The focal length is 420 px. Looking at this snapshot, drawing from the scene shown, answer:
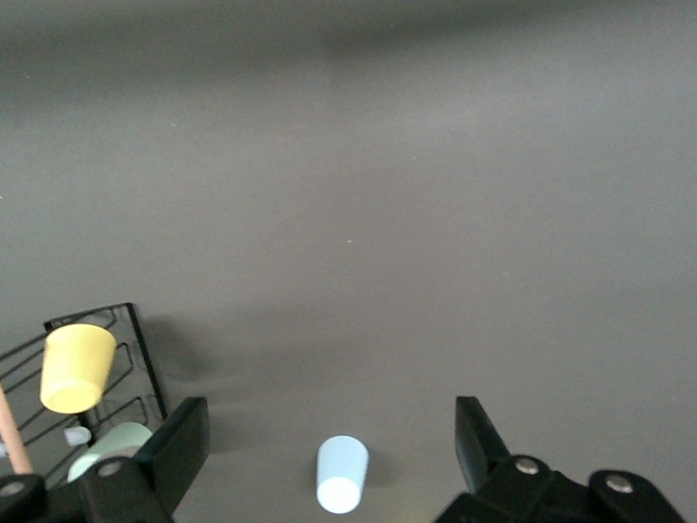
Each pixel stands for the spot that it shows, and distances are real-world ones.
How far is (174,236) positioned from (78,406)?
239mm

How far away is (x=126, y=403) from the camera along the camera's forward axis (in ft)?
2.078

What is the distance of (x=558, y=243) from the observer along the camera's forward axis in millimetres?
572

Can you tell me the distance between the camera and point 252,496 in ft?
2.209

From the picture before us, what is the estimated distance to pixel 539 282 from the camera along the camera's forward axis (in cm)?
58.4

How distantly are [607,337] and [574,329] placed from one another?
49 millimetres

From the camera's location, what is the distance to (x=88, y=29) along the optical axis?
1.757 feet

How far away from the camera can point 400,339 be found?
60.9 cm

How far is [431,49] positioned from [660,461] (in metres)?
0.688

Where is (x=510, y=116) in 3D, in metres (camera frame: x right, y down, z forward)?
(0.204, -0.189, 0.539)

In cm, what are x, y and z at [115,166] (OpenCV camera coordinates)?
(-32.1, -13.2, 57.1)

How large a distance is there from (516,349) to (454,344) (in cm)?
9.0

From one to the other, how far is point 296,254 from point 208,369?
0.737 feet

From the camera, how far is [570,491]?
0.334 feet

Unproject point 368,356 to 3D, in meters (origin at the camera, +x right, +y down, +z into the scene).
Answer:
(0.025, 0.137, 0.616)

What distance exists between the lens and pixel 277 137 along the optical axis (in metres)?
0.555

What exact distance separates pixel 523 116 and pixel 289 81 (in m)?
0.304

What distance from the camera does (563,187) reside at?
0.556 metres

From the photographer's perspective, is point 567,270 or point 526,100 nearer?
point 526,100

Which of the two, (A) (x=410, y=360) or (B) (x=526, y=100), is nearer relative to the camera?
(B) (x=526, y=100)

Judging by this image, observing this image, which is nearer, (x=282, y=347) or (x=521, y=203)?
(x=521, y=203)
